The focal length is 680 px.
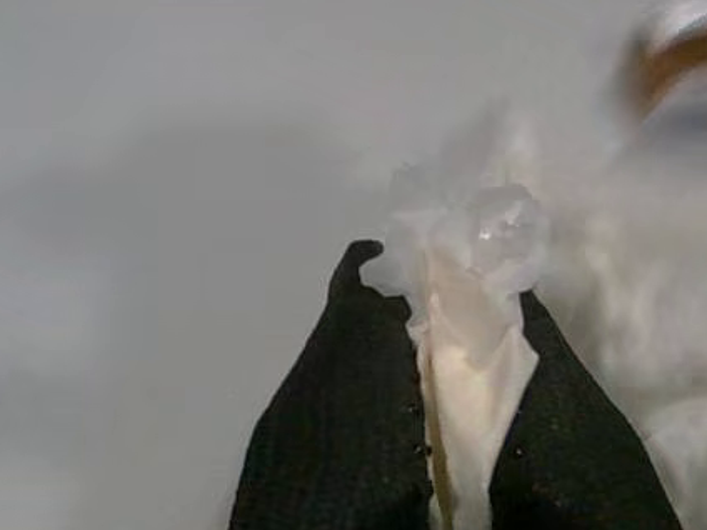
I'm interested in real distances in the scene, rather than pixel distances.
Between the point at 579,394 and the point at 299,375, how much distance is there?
0.027 m

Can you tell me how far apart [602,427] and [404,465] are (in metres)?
0.019

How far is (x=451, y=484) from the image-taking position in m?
0.065

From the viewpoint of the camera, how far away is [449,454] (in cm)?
6.6

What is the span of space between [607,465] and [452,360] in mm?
18

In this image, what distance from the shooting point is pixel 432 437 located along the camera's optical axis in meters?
0.068

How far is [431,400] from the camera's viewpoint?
0.069m

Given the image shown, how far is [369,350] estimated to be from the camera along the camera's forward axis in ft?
0.226

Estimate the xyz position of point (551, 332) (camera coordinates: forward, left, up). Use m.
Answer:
(0.071, -0.021, -0.007)

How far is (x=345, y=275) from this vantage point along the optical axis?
0.263 feet

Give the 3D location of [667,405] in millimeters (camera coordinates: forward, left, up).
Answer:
(85, -40, -18)

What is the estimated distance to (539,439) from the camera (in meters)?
0.062

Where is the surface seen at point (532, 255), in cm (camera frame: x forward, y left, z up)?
(7.7, -2.1, 0.1)

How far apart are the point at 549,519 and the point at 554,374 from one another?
0.048ft

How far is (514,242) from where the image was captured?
0.077 metres

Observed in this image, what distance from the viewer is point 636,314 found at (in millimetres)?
93
